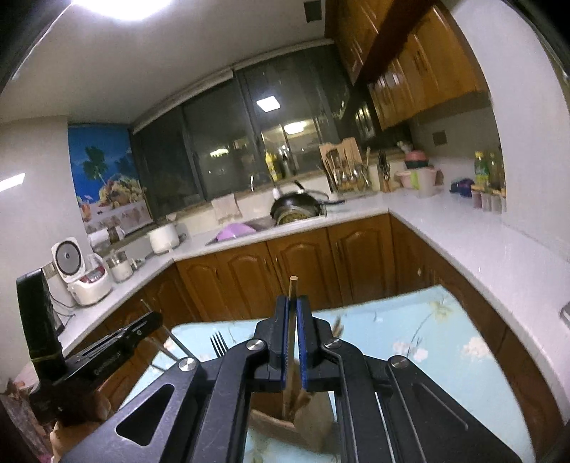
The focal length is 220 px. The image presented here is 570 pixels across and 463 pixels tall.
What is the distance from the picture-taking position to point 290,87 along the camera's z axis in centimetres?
147.4

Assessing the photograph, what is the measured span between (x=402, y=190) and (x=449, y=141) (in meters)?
0.467

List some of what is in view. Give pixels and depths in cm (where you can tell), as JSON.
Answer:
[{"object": "brown holder", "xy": [285, 424], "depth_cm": 16.5}, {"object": "metal fork", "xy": [218, 343]}]

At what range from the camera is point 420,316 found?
0.366 m

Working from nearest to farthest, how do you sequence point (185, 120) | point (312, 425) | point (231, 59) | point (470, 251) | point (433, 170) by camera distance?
1. point (312, 425)
2. point (470, 251)
3. point (433, 170)
4. point (231, 59)
5. point (185, 120)

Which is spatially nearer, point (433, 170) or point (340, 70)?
point (433, 170)

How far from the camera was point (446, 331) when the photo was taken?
0.304 meters

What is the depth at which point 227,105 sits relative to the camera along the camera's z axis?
5.133ft

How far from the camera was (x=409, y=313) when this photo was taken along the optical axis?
385 millimetres

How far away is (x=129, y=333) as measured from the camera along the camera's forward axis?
0.471ft

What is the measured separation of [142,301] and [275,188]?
112.8 cm

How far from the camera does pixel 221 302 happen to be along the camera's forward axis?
4.501 ft

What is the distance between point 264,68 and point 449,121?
149.4cm

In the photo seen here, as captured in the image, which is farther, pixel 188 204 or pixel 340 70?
pixel 188 204

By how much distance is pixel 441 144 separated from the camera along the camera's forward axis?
1017 mm

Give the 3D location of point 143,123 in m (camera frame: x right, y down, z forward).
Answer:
(-1.492, -1.238, 1.628)

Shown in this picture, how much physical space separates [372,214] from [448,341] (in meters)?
0.831

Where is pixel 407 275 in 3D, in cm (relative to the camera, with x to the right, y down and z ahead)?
(54.3, 14.2, 89.6)
